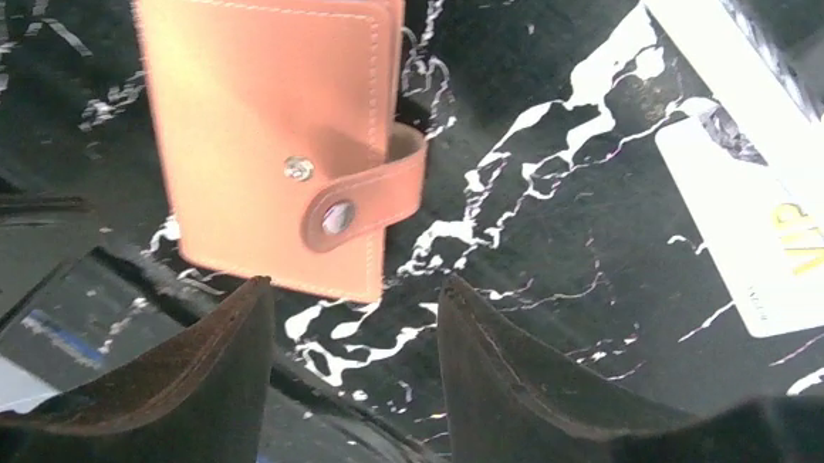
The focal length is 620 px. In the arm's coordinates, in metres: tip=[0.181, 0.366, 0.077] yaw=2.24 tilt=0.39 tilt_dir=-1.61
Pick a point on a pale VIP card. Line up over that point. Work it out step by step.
Pale VIP card: pixel (797, 293)
Going straight down, the gripper lands at: (387, 212)
Gap right in the picture ≈ 0.120 m
Gap up in the picture ≈ -0.025 m
Picture right, in the arm's axes = (cos(yaw), sin(yaw)) = (cos(2.24), sin(2.24)) = (-0.620, 0.784)
Picture up, in the arm's axes = (-sin(yaw), cos(yaw)) = (-0.784, -0.620)
Move = gap right · picture right + gap up · picture up = 0.120 · (-0.620, 0.784) + (-0.025) · (-0.784, -0.620) = (-0.055, 0.110) m
Target = tip + move = (0.181, 0.366) + (-0.055, 0.110) = (0.126, 0.476) m
Length of the move = √((-0.055)² + 0.110²) = 0.123 m
Lined up already (within 0.02 m)? 0.123 ≥ 0.02, so no
